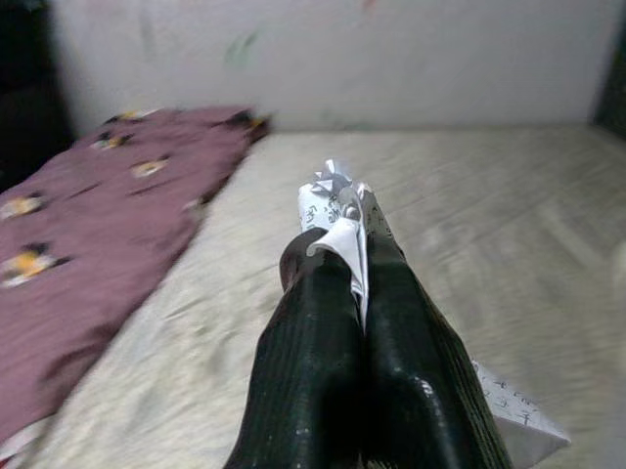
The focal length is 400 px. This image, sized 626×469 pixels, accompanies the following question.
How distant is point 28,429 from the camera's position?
0.495m

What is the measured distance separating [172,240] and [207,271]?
12.2 centimetres

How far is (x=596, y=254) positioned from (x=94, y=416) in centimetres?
84.6

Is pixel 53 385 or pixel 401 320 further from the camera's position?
pixel 53 385

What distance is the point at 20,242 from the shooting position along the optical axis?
2.813 ft

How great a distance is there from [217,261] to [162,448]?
366mm

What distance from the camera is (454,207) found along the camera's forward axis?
880 millimetres

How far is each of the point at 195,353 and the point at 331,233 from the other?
0.576 meters

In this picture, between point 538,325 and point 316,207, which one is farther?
point 538,325

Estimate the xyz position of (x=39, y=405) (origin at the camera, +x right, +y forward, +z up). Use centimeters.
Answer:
(-34.8, 51.5, -22.1)

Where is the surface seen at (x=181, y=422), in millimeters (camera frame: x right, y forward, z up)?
(-162, 502, -238)

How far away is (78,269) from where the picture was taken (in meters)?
0.758

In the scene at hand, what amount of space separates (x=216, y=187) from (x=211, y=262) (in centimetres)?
30.5

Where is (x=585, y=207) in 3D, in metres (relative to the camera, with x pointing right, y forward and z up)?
(0.587, 0.848, 0.055)

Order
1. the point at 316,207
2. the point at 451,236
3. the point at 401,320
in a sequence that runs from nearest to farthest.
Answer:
the point at 401,320 → the point at 316,207 → the point at 451,236

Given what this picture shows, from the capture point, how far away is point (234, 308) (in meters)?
0.668

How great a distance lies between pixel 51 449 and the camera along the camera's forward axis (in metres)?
0.489

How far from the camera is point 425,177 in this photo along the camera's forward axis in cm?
100.9

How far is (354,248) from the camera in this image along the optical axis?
73 mm

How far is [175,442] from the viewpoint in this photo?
0.481 m

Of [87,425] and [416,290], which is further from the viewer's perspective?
[87,425]

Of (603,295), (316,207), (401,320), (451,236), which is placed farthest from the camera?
(451,236)

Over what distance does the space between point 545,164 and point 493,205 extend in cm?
27.0
